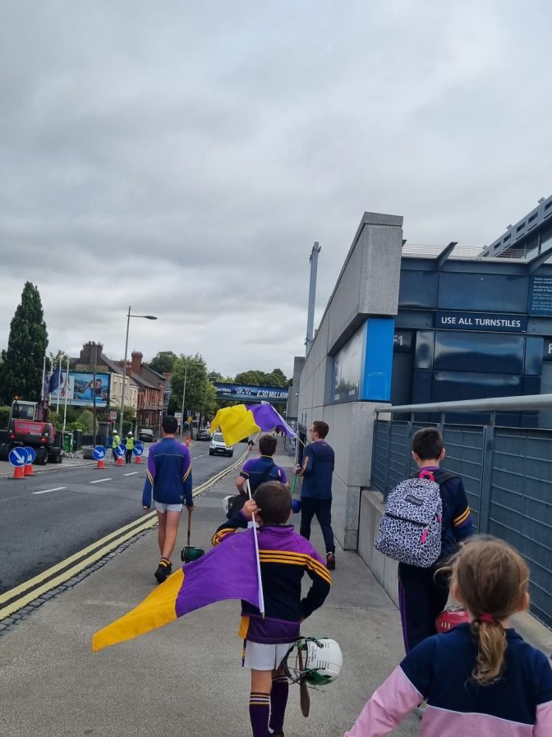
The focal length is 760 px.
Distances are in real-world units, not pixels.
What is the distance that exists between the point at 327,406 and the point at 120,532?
6512 mm

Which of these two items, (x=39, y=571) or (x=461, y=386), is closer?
(x=39, y=571)

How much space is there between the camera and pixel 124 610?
22.1 ft

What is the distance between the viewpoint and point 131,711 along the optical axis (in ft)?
14.5

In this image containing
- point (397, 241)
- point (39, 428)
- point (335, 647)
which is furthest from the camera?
point (39, 428)

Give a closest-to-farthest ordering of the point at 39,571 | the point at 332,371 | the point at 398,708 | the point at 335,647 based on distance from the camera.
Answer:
the point at 398,708
the point at 335,647
the point at 39,571
the point at 332,371

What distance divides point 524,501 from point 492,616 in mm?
2578

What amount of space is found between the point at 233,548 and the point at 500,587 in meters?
1.77

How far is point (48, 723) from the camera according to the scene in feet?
13.7

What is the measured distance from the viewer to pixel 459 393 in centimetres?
1394

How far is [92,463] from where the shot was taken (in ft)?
121

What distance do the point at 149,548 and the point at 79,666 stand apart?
5330 mm

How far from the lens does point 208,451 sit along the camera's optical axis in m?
61.4

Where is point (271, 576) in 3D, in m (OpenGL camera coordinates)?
(-0.02, -1.05, -3.78)

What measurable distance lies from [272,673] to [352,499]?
23.0 ft

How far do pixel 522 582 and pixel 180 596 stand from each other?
181 cm

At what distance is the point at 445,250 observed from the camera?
13725mm

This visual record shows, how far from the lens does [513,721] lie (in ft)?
7.10

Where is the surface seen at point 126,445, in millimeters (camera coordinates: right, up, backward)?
(-8205, -4237, -40960)

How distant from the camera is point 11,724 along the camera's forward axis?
4149 mm

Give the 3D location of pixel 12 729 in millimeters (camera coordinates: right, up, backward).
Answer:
(-1478, -2027, -4080)

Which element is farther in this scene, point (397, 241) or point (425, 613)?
point (397, 241)

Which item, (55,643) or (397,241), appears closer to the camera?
(55,643)
